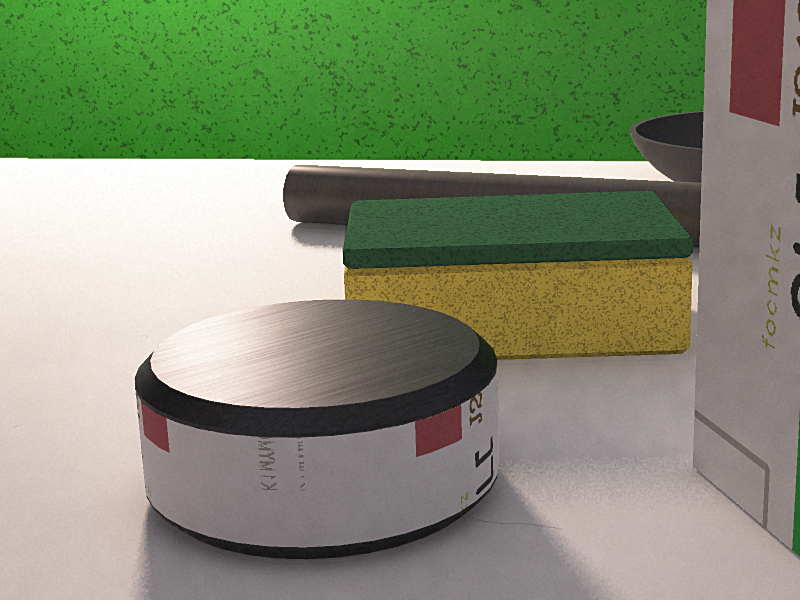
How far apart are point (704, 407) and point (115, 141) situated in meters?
0.787

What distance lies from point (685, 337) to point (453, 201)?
0.095 meters

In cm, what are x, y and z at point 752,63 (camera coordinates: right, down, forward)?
(7.3, -4.9, 27.4)

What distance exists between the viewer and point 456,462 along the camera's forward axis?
0.290 meters

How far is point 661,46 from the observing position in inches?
36.33

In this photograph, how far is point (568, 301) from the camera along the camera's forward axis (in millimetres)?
396

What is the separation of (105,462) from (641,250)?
165 mm

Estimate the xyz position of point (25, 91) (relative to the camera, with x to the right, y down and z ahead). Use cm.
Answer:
(-29.1, -16.2, 103.2)

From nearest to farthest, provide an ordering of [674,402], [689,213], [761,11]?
[761,11] → [674,402] → [689,213]

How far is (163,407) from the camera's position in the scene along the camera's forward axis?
0.944 ft

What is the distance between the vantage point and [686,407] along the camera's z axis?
361mm

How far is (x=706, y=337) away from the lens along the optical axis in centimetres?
30.8

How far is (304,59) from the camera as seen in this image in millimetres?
978

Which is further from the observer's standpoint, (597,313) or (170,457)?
(597,313)

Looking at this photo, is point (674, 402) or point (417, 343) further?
point (674, 402)

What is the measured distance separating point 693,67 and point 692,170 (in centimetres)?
37.1

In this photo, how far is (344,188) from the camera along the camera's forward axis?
0.558m
